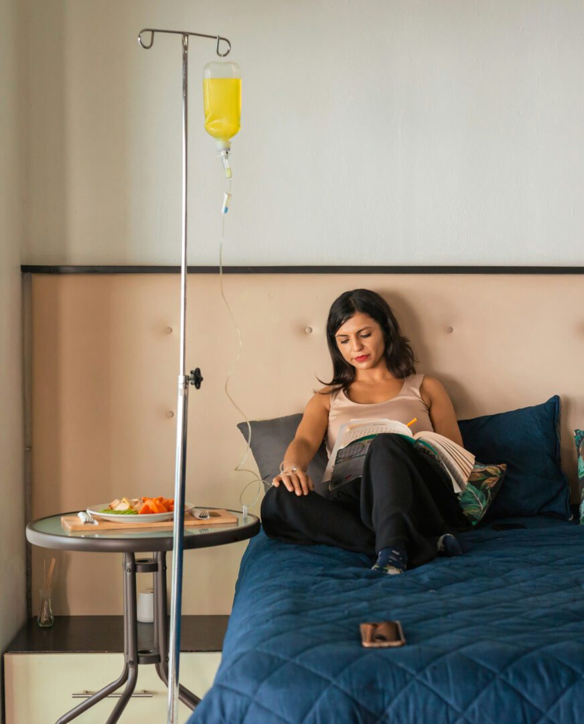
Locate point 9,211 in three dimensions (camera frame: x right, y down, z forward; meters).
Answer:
(-0.84, -0.45, 2.21)

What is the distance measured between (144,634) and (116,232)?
3.99 feet

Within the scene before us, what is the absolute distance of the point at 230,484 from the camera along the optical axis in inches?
91.7

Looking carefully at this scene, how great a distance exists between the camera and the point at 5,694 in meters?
2.01

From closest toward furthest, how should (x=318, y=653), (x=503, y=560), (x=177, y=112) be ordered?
(x=318, y=653) → (x=503, y=560) → (x=177, y=112)

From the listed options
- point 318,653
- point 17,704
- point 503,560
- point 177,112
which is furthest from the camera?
point 177,112

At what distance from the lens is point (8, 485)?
2.15 metres

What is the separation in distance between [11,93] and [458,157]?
1.40 meters

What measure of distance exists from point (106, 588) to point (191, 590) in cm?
26

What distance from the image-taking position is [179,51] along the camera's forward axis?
240 centimetres

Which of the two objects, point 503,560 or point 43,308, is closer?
point 503,560

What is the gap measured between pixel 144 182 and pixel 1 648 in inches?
56.3

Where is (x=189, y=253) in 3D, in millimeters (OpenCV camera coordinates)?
(-327, -346, 2387)

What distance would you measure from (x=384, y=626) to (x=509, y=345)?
4.72ft

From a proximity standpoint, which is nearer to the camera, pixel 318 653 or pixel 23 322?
pixel 318 653

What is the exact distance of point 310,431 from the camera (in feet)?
7.25

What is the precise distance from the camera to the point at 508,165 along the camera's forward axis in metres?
2.43

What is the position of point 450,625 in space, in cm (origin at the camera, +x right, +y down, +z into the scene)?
(25, 41, 115)

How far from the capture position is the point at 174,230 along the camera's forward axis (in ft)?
7.79

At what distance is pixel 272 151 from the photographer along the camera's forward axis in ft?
7.89

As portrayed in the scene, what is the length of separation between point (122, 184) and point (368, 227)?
0.80m

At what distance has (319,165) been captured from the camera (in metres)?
2.41
